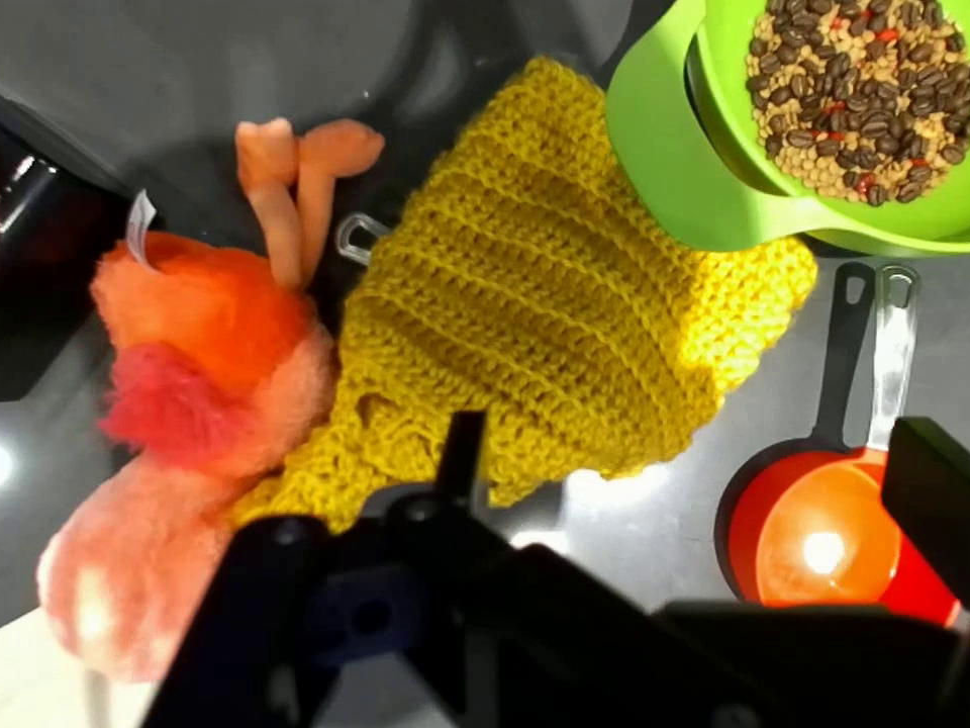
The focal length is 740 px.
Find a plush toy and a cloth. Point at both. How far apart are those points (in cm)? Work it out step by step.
Plush toy: pixel (223, 365), depth ≈ 28.1 cm
Cloth: pixel (538, 314), depth ≈ 28.4 cm
Difference in the image plane ≈ 12.0 cm
Depth difference = 28.4 − 28.1 = 0.3 cm
Distance = √(difference in the image plane² + depth difference²) = √(12.0² + 0.3²) = 12.0 cm
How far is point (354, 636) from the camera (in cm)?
11.2
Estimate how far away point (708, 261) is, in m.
0.316
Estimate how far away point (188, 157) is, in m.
0.341
